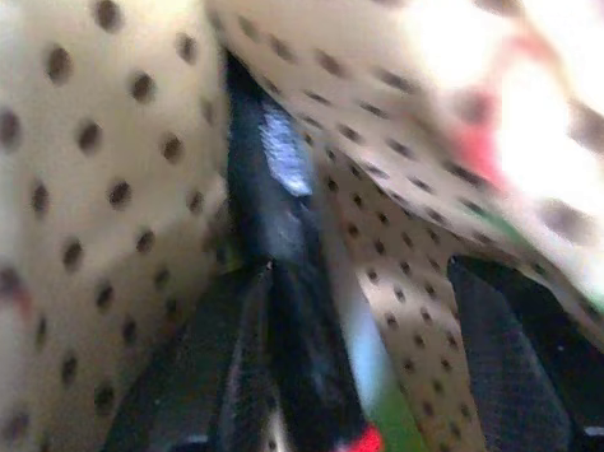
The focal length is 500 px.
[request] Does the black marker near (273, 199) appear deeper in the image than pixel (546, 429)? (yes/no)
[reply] Yes.
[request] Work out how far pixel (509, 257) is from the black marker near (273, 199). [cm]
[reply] 4.6 centimeters.
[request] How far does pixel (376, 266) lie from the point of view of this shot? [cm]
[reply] 12.9 centimeters.
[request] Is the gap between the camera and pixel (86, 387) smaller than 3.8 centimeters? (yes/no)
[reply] No.
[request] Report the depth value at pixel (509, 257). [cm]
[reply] 8.8 centimeters.
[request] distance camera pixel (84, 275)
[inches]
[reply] 2.7 inches.
